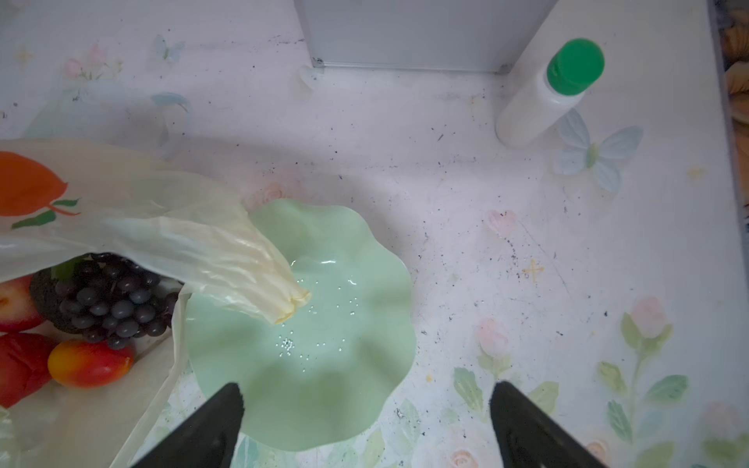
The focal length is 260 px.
Question: In centimetres, what are the coordinates of the leaf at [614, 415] in a camera-aligned frame (x forward, y right, z down) whose origin is the gripper's fingertip point?
Answer: (20.9, 28.9, 13.0)

